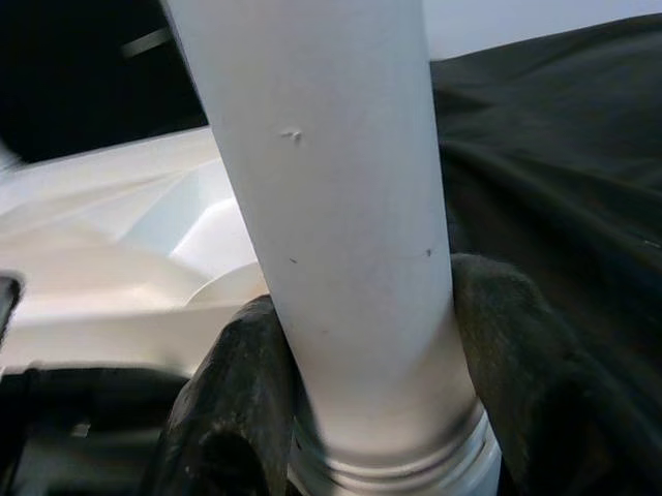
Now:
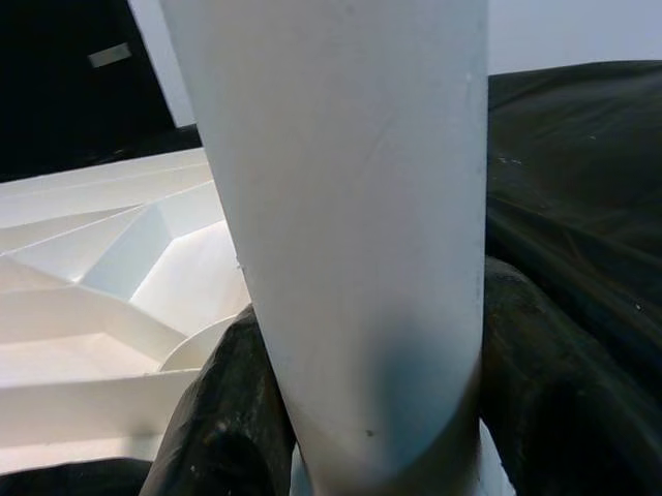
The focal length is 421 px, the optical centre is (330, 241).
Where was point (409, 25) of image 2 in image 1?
out of view
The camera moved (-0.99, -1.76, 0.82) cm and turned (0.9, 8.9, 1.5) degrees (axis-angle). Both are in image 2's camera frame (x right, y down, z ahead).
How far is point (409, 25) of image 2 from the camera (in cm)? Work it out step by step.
Same point in image 1: out of view, so can't triangulate
Estimated depth ≈ 4.8 cm
